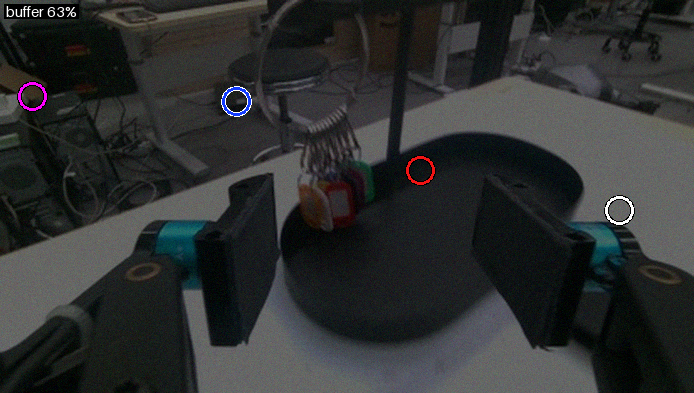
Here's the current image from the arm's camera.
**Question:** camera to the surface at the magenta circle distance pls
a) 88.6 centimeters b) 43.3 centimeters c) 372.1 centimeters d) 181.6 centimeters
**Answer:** d) 181.6 centimeters

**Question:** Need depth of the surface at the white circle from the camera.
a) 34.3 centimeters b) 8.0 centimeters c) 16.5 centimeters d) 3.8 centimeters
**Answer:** a) 34.3 centimeters

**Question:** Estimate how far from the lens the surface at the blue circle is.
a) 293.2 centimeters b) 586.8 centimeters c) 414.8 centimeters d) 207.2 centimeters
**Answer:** d) 207.2 centimeters

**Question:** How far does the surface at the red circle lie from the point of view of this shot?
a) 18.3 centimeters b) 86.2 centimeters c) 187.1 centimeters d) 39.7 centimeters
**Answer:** d) 39.7 centimeters

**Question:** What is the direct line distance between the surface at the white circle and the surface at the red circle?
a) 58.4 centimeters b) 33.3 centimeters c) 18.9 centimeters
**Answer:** c) 18.9 centimeters

